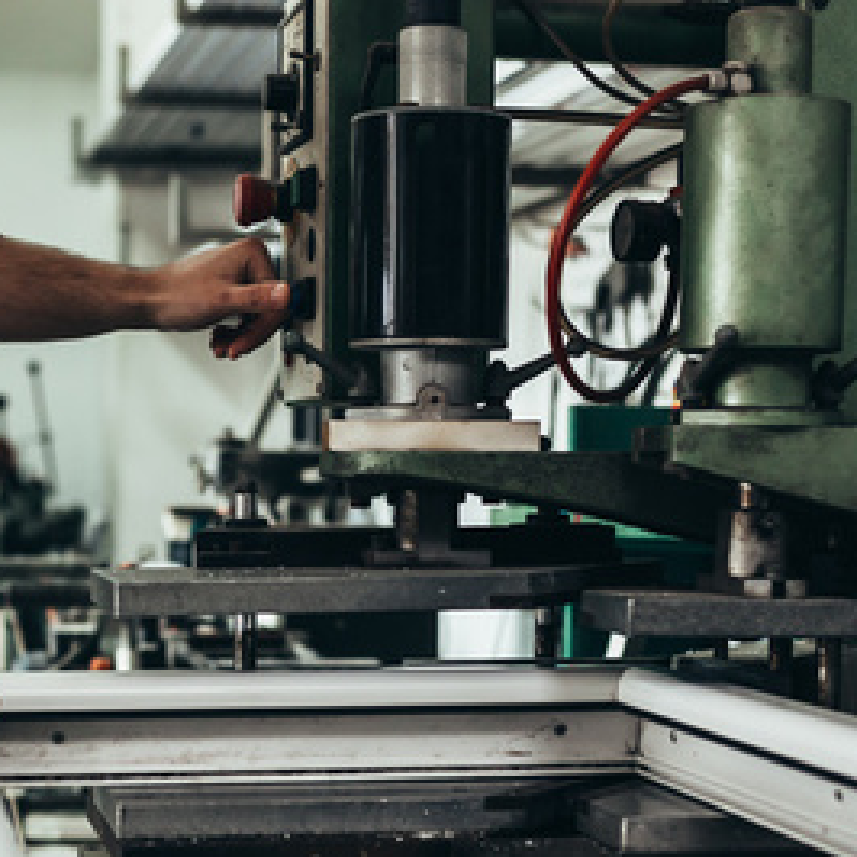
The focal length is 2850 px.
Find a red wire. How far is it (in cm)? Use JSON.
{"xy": [578, 217], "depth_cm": 224.8}
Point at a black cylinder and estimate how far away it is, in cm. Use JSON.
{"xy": [433, 227], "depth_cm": 214.0}
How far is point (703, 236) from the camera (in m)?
2.14
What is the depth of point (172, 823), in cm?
211.6
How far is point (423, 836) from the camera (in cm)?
214.6
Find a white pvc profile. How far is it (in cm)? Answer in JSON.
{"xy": [301, 726], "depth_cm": 222.0}
